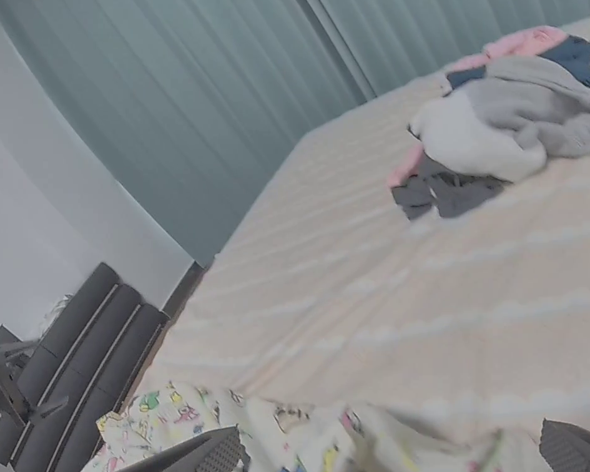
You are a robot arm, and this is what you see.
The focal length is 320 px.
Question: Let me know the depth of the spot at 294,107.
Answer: 1524 millimeters

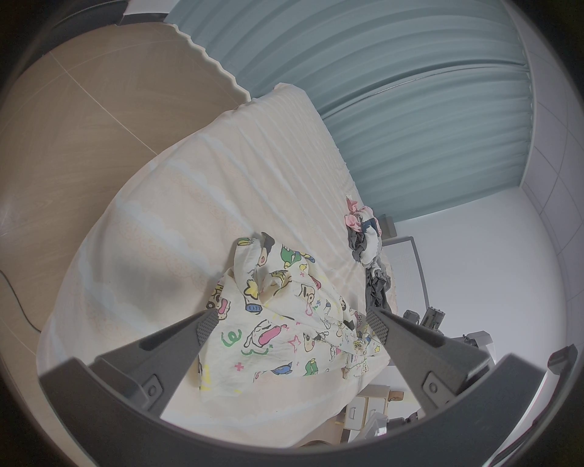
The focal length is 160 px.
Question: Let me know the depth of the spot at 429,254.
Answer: 1509 millimeters

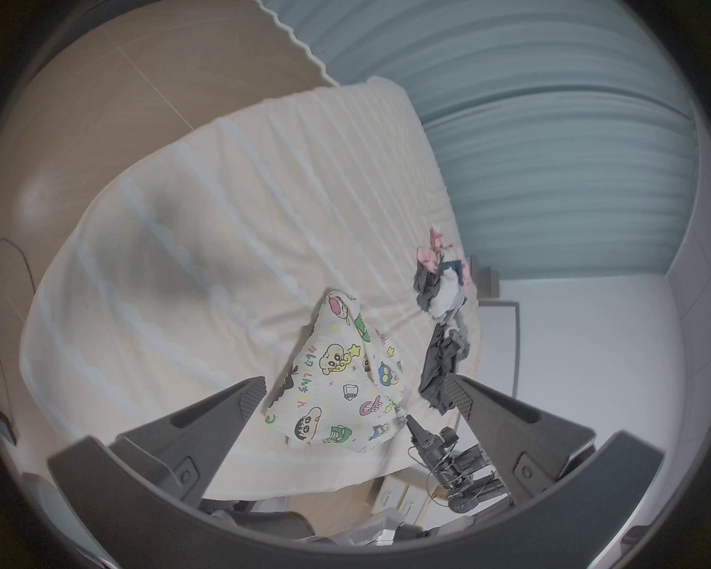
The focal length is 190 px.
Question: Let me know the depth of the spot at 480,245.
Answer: 1621 millimeters

